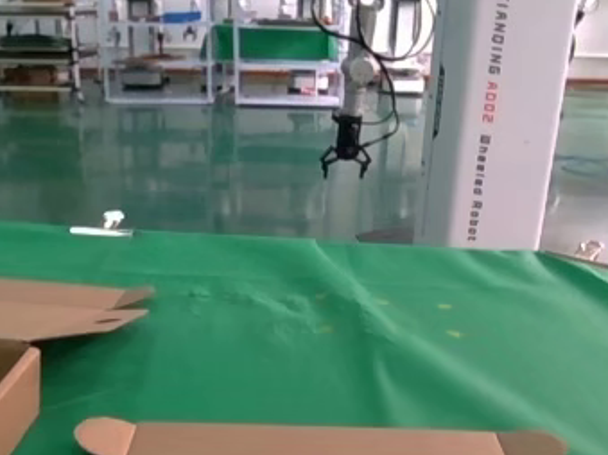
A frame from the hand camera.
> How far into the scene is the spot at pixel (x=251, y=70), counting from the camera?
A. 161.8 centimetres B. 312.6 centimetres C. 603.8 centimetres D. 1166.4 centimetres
C
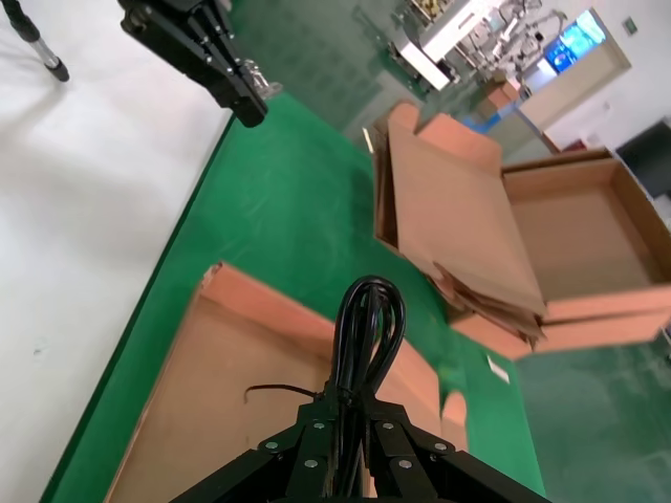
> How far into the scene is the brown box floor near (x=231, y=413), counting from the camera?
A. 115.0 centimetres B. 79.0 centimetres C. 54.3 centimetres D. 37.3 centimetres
D
